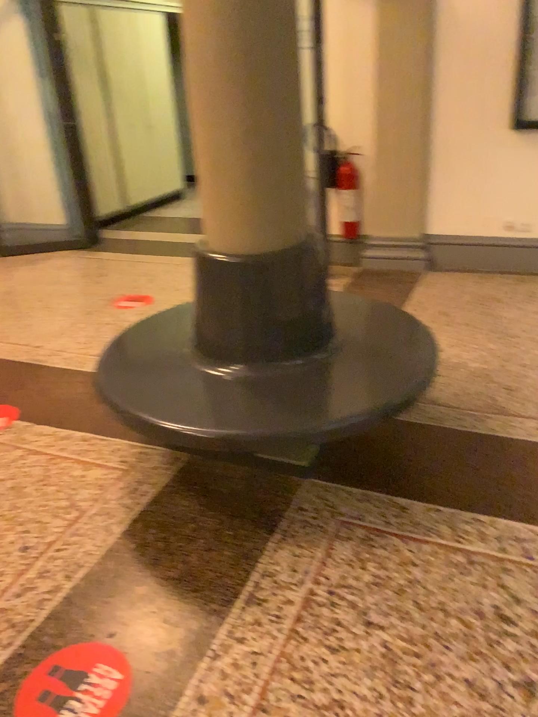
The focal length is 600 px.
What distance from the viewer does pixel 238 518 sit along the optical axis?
214cm

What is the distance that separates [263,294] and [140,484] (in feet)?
3.01

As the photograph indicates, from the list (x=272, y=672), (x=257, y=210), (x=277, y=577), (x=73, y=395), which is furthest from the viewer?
(x=73, y=395)

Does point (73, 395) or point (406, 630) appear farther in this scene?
point (73, 395)

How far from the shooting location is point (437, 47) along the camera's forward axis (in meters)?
4.03

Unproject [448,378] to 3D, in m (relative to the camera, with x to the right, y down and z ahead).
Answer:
(0.90, 0.14, 2.96)

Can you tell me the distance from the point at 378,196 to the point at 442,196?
48cm

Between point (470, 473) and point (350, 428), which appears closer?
point (350, 428)

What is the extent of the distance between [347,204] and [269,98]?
2.64m

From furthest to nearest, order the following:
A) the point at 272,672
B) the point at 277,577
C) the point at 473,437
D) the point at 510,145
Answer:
the point at 510,145
the point at 473,437
the point at 277,577
the point at 272,672

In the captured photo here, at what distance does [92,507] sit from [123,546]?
0.28m

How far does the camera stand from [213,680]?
1.56 metres

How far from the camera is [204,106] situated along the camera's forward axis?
201 cm

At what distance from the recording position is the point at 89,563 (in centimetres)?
198

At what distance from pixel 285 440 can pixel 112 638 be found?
75cm

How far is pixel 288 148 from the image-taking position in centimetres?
195

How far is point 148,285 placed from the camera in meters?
4.64

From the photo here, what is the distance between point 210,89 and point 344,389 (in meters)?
1.09

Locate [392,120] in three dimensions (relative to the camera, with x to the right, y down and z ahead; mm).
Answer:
(907, -1678, 4340)

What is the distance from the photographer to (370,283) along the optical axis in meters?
4.38

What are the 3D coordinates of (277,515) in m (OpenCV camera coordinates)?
(0.03, 0.59, 2.14)

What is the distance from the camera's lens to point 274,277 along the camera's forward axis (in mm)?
2064

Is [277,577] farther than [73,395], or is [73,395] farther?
[73,395]
